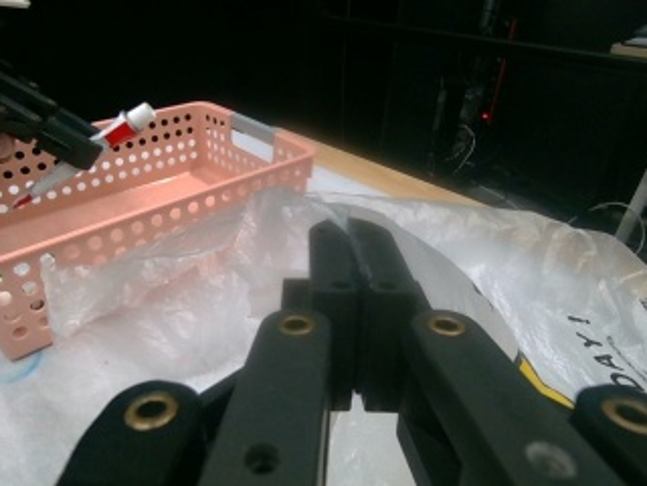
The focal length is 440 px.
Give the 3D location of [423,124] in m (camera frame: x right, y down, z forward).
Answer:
(0.386, -0.459, 1.715)

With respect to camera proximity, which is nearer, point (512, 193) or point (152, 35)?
point (152, 35)

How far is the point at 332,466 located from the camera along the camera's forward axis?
0.230m

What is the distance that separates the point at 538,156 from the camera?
176.2cm

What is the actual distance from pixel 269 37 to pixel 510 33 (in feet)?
3.459

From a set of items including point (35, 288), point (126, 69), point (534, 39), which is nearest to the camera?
point (35, 288)

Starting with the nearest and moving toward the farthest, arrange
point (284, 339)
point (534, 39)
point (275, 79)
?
point (284, 339) → point (275, 79) → point (534, 39)

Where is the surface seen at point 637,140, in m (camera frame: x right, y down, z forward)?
(1.008, -0.328, 1.430)

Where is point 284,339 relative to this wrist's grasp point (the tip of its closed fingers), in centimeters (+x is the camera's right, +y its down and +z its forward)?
(-1.2, 0.8, -4.5)

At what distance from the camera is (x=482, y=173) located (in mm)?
1947

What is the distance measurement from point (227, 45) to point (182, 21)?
5.82 inches

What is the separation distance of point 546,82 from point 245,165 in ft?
5.206

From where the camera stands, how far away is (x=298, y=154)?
40.7cm

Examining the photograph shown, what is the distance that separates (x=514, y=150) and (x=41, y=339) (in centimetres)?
190.3

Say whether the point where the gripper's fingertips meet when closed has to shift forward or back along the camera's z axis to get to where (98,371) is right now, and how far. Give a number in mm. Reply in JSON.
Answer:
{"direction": "forward", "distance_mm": 167}

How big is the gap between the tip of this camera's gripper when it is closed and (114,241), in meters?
0.234

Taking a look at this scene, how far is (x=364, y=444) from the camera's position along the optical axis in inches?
9.52

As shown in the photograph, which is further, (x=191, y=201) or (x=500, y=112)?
(x=500, y=112)

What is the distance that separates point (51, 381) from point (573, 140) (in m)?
1.791

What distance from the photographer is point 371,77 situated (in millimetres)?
1562

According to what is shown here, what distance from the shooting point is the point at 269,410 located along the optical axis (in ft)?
0.177

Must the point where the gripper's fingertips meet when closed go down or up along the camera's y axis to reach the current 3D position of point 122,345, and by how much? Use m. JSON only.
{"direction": "down", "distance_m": 0.065}

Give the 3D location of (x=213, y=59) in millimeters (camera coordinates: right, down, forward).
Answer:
(-296, -491, 1167)

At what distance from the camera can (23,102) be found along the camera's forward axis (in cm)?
31.7

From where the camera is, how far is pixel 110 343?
0.301 m

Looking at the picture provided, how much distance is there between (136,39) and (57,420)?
0.972m

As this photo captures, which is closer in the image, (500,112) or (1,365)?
(1,365)
